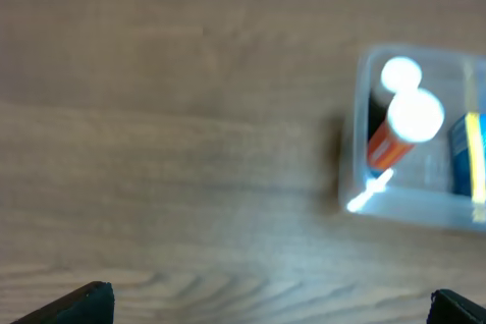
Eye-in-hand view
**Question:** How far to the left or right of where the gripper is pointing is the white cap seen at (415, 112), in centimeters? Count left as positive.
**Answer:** -9.1

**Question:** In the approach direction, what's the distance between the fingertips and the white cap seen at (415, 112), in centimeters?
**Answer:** 13.6

